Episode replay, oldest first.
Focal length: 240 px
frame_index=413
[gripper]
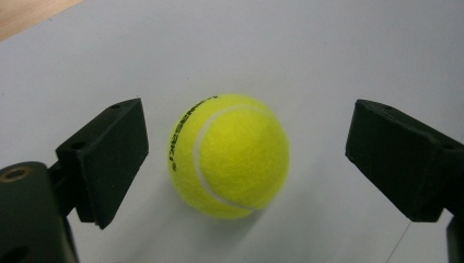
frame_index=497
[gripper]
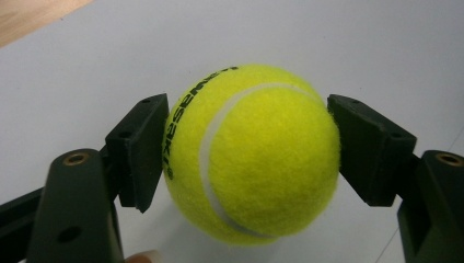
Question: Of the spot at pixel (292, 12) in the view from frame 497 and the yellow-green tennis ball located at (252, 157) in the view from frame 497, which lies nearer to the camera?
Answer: the yellow-green tennis ball located at (252, 157) in the view from frame 497

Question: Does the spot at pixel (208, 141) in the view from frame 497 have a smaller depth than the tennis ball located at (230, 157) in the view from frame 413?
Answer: yep

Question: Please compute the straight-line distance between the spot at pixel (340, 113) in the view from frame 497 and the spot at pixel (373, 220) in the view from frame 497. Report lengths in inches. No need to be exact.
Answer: around 4 in

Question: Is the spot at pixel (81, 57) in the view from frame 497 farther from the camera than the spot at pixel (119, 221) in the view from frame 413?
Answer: yep

